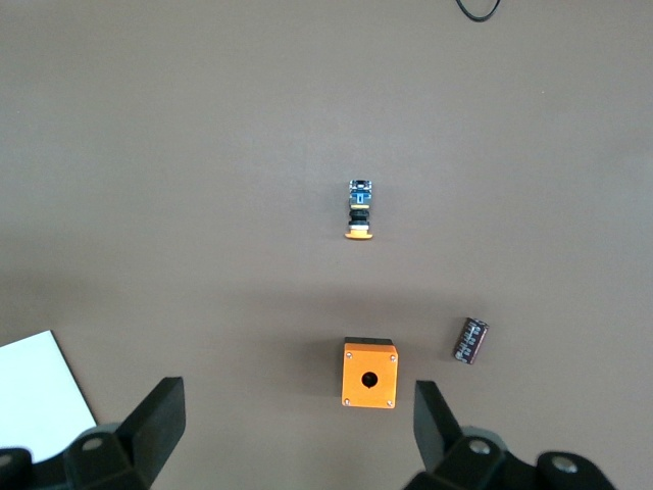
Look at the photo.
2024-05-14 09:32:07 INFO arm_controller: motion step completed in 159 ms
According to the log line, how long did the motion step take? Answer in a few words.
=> 159 ms
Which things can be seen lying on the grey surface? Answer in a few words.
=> Orange box, dark cylinder, small blue-and-yellow item, white sheet, dark cable
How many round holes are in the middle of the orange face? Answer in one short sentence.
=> There is one round hole.
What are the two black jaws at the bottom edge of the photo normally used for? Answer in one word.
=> Gripping
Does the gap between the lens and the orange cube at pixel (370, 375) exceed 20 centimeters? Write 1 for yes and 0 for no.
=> 1
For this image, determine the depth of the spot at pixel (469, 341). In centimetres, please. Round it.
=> 56 centimeters
